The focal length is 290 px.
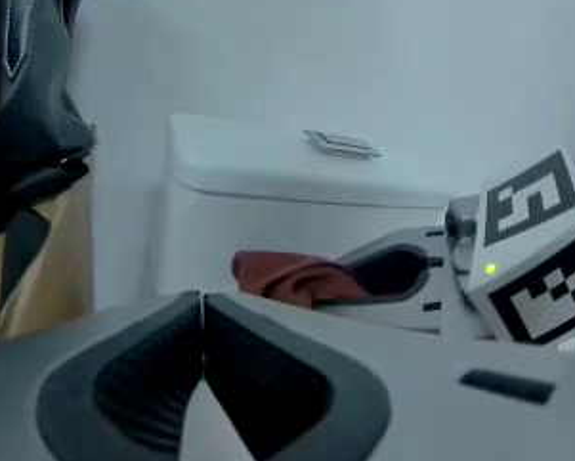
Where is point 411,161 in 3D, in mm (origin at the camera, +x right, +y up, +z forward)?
(173, 87, 395)

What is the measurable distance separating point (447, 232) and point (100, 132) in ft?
1.36

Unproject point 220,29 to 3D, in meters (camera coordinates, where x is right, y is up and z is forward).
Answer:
(-0.076, 0.263, 0.313)

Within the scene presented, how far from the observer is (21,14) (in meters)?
0.10

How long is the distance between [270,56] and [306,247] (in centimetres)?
26.9

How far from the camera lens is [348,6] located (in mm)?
361

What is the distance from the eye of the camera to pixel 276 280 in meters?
0.22

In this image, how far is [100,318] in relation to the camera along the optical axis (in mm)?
81

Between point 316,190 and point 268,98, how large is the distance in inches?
8.64

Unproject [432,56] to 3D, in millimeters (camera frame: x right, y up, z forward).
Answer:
(291, 301, 477)

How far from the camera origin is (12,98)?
0.13m

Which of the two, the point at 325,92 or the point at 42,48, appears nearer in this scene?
the point at 42,48

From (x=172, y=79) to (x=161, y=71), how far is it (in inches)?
0.76

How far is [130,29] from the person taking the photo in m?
0.27

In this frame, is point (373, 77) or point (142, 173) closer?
point (142, 173)

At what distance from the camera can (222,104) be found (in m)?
0.38

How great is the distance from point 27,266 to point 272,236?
0.20 m

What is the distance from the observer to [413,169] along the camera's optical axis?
1.198ft

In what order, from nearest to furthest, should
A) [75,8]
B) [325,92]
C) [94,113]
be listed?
1. [75,8]
2. [94,113]
3. [325,92]

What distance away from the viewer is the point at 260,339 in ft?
0.29

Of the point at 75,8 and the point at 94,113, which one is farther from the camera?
the point at 94,113

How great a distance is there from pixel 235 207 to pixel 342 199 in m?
0.10

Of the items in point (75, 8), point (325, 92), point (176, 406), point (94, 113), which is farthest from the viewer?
point (325, 92)
